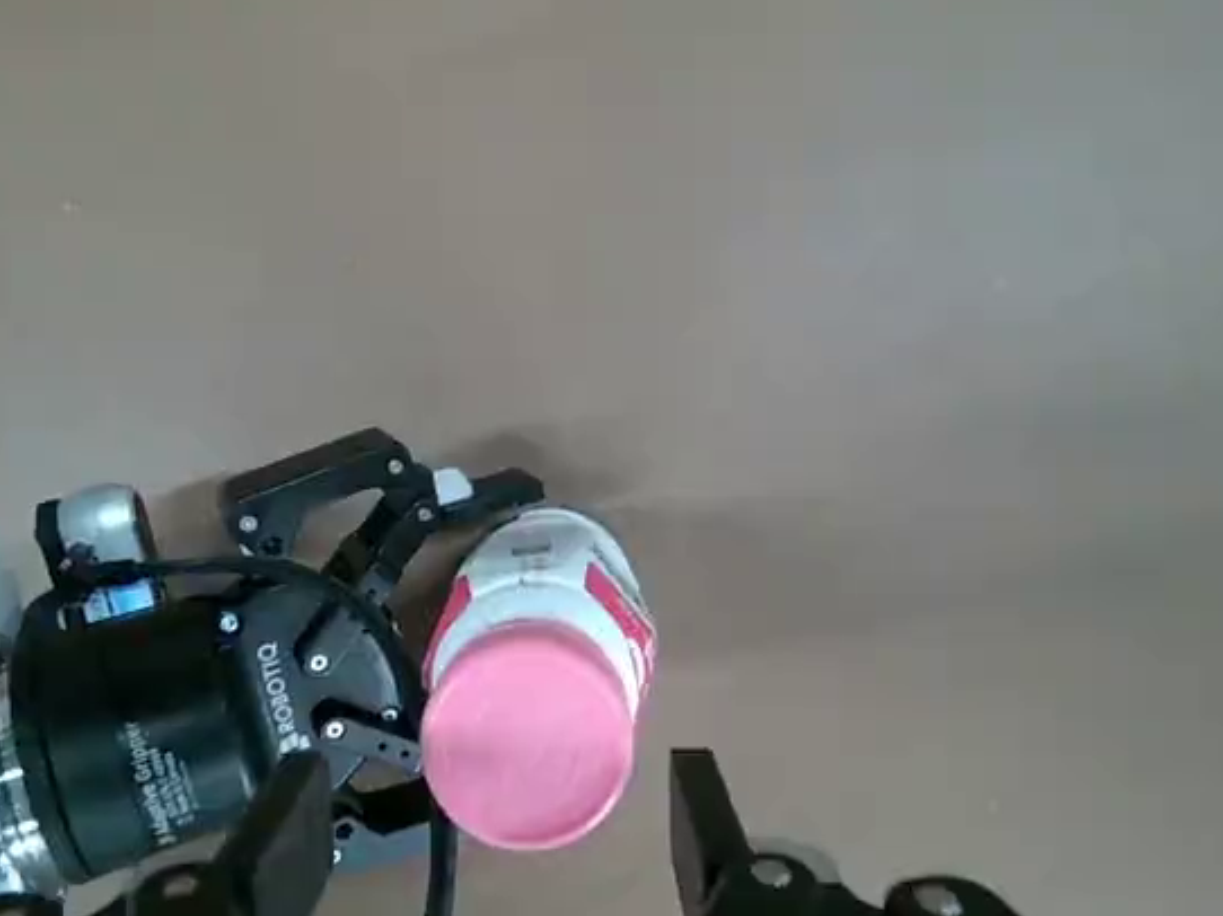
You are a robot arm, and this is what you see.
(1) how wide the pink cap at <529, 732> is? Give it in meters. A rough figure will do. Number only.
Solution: 0.04
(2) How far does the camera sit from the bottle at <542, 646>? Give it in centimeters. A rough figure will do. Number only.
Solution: 16
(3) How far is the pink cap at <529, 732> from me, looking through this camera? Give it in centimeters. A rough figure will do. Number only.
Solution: 16
